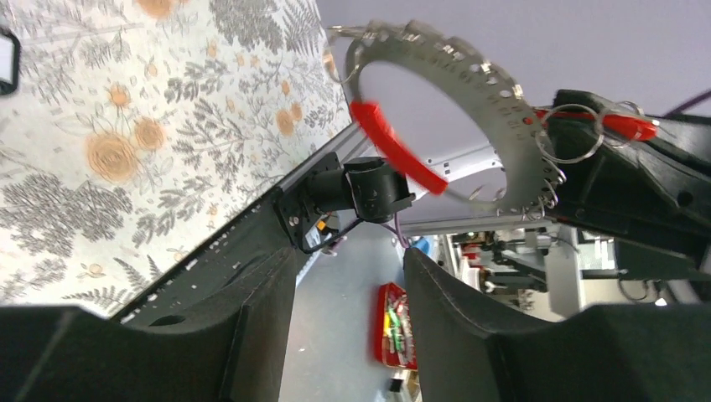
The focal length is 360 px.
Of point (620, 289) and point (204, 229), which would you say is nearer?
point (204, 229)

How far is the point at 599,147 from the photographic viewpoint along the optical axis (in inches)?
6.12

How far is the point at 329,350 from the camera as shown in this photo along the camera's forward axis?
1.837 feet

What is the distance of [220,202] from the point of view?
395 mm

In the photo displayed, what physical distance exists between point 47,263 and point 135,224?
6.8cm

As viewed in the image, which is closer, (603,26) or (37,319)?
(37,319)

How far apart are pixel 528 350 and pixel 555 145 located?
0.482 feet

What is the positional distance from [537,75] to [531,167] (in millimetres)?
578

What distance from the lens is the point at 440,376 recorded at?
8.4 cm

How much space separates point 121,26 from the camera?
0.314m

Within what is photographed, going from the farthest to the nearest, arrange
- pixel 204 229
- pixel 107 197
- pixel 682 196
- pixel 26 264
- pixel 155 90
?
pixel 204 229 > pixel 155 90 > pixel 107 197 > pixel 26 264 > pixel 682 196

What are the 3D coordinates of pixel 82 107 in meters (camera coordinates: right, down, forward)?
(-0.214, -0.076, 0.278)

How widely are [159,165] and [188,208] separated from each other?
5.0 centimetres

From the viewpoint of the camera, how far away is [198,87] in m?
0.384

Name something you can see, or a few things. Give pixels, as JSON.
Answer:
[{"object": "keyring", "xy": [394, 145]}]

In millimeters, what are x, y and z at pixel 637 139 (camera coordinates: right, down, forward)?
(115, -27, 146)

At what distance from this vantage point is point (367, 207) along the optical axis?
48.7 cm

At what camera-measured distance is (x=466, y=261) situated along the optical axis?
1.496 meters
